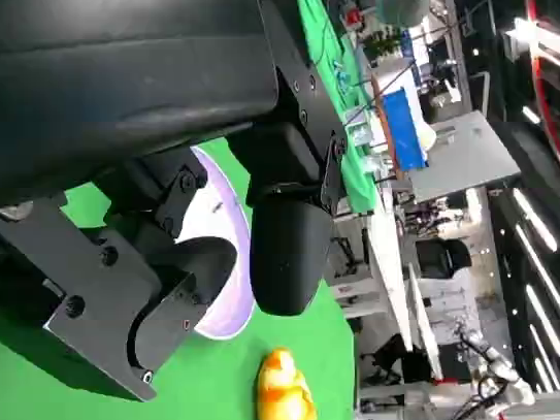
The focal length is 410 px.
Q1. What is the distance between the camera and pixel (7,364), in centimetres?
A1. 21cm

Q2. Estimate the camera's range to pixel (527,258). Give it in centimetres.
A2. 442cm

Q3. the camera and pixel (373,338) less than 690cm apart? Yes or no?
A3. yes

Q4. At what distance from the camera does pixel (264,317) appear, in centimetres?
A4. 52cm

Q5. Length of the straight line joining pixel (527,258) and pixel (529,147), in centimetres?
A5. 123cm

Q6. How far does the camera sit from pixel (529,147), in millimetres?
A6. 4380mm

